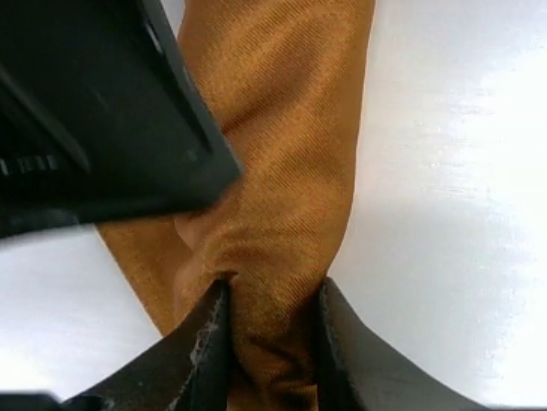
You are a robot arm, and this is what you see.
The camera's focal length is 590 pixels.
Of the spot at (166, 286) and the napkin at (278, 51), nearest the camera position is the napkin at (278, 51).
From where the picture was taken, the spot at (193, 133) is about 109 mm away.
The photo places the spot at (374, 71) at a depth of 152 mm.
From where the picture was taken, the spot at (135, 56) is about 94 mm away.
